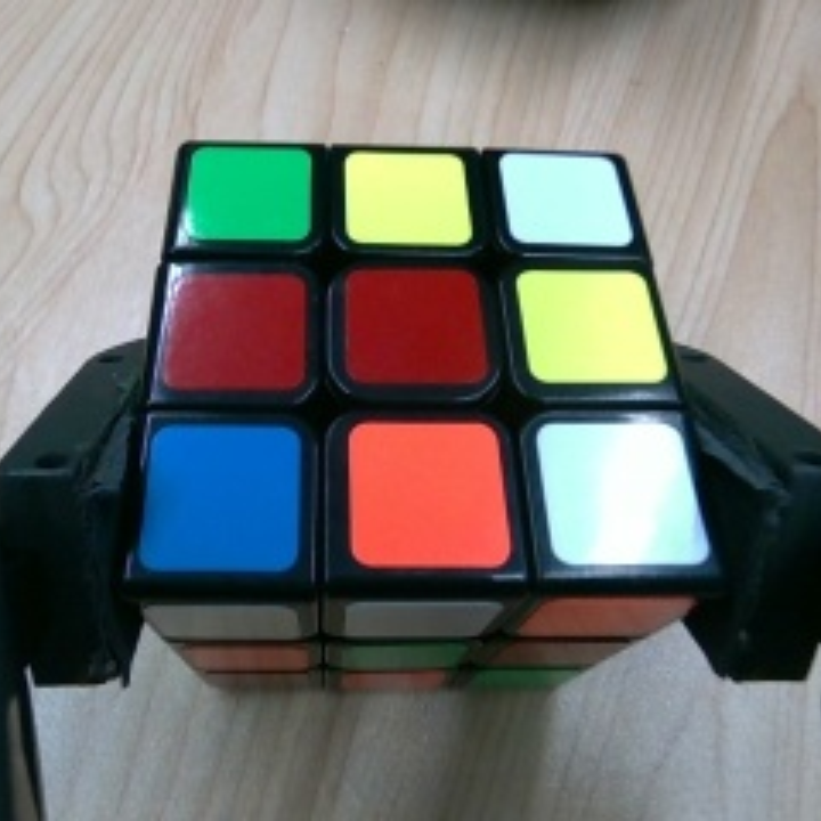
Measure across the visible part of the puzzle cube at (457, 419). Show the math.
Real span ≈ 5.9 cm
Edge pixels: (145, 413), (689, 425)
Span in the image = √((689 − 145)² + (425 − 413)²) = 544 px
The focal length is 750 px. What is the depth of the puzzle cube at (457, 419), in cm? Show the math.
Depth = focal length × real span ÷ span in the image = 750 × 5.9 ÷ 544 = 8.1 cm
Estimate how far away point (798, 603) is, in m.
0.076
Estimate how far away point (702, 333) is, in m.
0.146
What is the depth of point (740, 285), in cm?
15.1
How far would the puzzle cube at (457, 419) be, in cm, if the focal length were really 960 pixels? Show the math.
Depth = focal length × real span ÷ span in the image = 960 × 5.9 ÷ 544 = 10.4 cm
